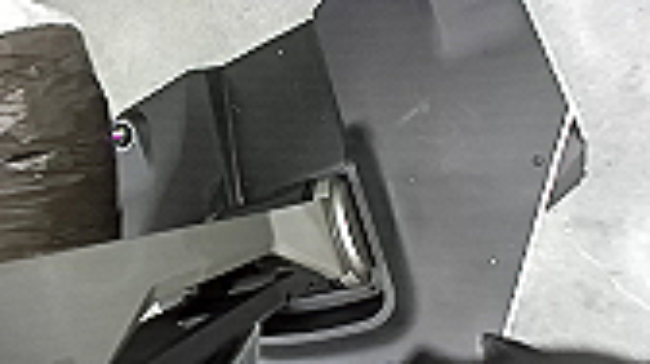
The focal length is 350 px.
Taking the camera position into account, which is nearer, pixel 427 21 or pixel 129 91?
pixel 427 21

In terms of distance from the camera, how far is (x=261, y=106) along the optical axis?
0.52 metres

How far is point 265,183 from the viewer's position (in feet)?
1.63

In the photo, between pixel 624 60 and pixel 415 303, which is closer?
pixel 415 303

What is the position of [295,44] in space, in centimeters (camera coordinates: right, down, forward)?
(-4.0, -19.6, 49.9)

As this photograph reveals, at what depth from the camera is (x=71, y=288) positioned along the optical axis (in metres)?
0.14

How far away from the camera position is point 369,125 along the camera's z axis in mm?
409

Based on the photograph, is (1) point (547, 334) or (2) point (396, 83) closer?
(2) point (396, 83)

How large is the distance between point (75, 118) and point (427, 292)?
37.2cm

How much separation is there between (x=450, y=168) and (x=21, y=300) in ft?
1.15

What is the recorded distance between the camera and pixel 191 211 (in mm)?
513

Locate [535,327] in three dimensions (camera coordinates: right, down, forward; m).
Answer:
(0.338, 0.233, 0.557)

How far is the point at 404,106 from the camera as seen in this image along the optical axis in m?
0.40

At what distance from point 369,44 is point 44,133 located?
1.111 feet

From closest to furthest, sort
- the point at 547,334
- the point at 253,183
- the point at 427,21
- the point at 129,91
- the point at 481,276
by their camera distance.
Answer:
the point at 481,276, the point at 427,21, the point at 253,183, the point at 547,334, the point at 129,91

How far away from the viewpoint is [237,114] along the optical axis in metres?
0.53

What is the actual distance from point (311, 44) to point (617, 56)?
47.5cm

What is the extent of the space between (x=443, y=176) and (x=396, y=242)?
3.39 inches

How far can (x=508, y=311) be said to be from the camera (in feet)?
1.09

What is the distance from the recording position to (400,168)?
39.0 centimetres

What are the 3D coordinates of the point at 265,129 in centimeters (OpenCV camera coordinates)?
(-8.5, -7.6, 50.7)

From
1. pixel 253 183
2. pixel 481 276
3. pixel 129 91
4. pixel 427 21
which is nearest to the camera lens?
pixel 481 276

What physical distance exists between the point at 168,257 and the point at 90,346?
50 millimetres
